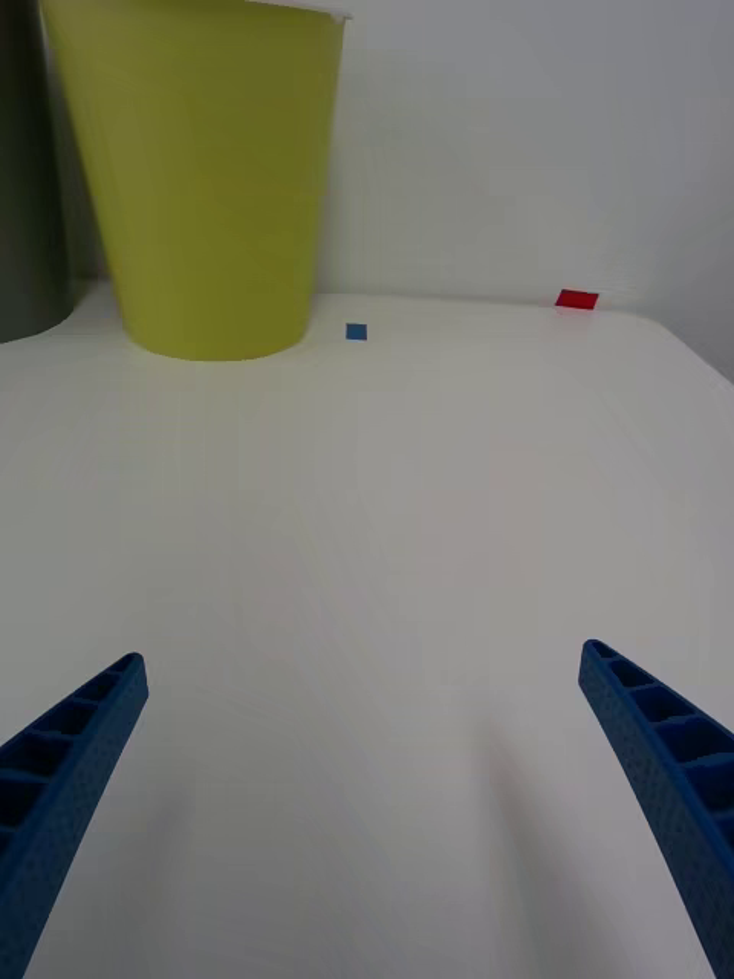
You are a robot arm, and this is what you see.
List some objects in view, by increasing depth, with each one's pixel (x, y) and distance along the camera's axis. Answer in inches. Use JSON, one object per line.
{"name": "yellow-green bucket", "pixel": [202, 127], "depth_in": 14.4}
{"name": "blue square", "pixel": [354, 331], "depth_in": 21.6}
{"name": "red square", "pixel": [566, 299], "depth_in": 25.5}

